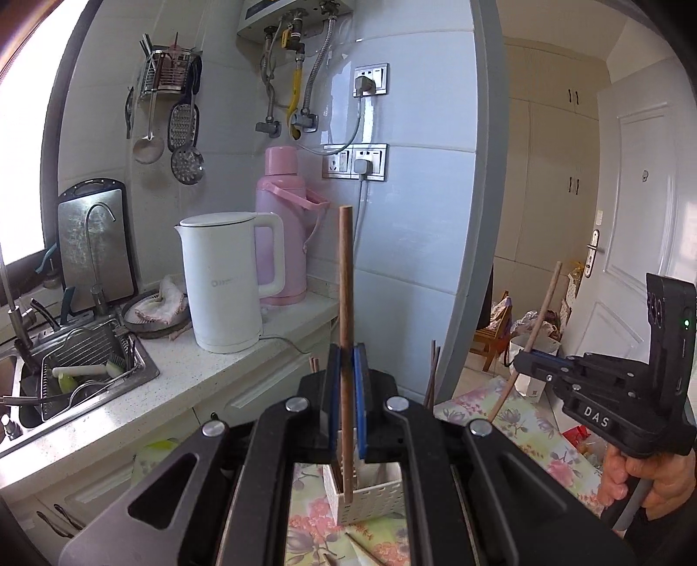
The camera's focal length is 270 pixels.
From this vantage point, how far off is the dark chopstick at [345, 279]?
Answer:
11.7 centimetres.
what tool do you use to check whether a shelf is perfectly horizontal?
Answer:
a spirit level
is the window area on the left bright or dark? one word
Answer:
bright
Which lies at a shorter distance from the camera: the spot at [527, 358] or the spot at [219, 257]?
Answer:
The spot at [527, 358].
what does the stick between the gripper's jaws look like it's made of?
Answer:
wood
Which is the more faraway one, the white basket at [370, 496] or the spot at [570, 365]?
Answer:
The white basket at [370, 496].
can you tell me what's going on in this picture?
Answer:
a black gripper holds a wooden stick upright over a white basket in a kitchen, while a hand on the right holds another gripper device with a stick in it.
